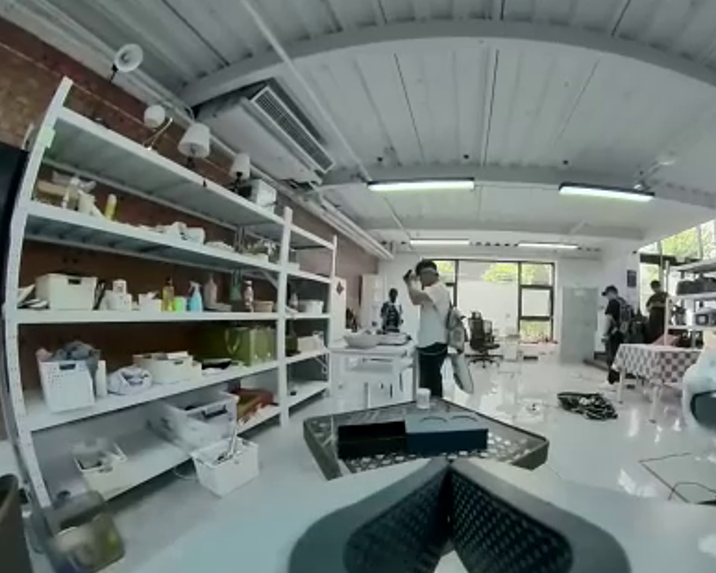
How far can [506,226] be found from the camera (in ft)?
14.929

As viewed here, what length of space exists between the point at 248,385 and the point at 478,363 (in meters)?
4.386

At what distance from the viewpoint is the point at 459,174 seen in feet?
10.210

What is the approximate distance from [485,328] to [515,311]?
0.705 m

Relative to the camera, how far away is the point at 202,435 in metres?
1.602

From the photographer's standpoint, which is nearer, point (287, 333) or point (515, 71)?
point (515, 71)

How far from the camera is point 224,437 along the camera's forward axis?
1.739 metres

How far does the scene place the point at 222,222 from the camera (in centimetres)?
269.1

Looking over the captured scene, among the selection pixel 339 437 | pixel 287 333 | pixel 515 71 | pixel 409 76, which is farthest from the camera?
pixel 287 333

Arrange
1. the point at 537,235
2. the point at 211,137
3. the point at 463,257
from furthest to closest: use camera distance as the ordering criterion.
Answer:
the point at 463,257 → the point at 537,235 → the point at 211,137

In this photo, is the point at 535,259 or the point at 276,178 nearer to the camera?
the point at 276,178

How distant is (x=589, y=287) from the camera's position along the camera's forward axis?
4470 mm

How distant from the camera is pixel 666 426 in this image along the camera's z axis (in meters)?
1.364

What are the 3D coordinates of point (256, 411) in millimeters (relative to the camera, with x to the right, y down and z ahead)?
(-916, 1036, 2306)

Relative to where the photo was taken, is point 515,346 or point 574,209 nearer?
point 574,209

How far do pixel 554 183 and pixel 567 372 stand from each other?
3481 mm

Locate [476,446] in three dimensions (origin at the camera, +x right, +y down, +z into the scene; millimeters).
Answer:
(332, 480, 692)

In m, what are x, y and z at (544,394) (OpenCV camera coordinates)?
(2.414, 1.425, 2.933)

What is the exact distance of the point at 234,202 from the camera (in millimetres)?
2125

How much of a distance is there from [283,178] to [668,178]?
4.650 meters

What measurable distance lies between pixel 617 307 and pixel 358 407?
3.725 metres

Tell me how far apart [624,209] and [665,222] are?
3.433 feet

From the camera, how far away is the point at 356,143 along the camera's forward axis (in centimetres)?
304.6
